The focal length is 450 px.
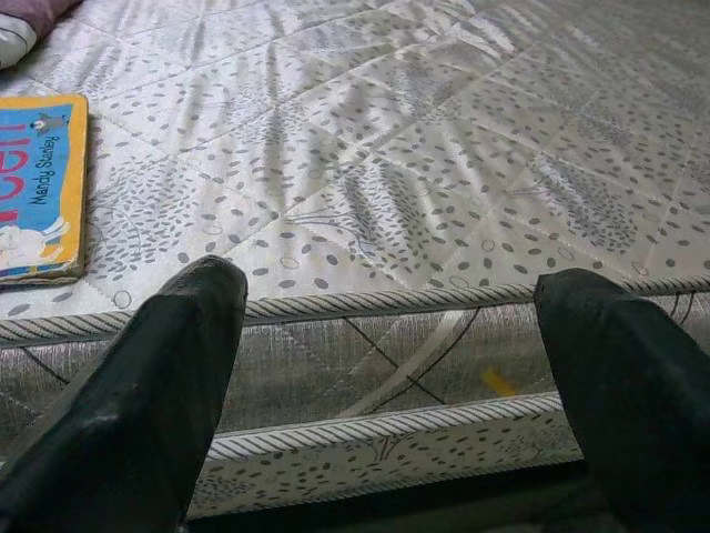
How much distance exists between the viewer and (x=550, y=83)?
18.47 inches

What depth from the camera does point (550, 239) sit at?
293 mm

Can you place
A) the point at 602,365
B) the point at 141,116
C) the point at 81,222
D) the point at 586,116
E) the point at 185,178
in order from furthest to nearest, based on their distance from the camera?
1. the point at 586,116
2. the point at 141,116
3. the point at 185,178
4. the point at 81,222
5. the point at 602,365

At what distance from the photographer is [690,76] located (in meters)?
0.540

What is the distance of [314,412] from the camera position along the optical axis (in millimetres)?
246

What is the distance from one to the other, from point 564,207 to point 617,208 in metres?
0.043

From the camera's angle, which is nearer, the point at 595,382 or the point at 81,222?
the point at 595,382

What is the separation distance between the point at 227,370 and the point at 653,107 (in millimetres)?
526

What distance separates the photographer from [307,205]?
11.38 inches

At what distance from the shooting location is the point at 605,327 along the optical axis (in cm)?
7.4

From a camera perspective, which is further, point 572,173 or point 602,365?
point 572,173

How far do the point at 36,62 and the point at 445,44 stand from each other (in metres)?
0.401

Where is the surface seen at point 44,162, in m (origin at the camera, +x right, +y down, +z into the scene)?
(-0.191, -0.060, 0.276)

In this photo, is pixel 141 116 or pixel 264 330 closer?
pixel 264 330

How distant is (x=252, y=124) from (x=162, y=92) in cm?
8.7

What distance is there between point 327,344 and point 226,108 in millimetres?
230

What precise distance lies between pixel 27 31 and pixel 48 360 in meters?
0.318

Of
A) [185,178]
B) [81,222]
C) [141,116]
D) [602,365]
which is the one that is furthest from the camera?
[141,116]

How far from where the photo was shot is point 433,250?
10.76 inches

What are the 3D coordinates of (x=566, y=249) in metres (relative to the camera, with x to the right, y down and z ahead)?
(0.135, -0.008, 0.287)

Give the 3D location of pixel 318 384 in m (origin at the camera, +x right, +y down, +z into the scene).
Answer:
(-0.019, 0.065, 0.238)

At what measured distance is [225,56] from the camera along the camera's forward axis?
1.410ft

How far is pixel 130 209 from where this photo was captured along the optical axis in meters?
0.268
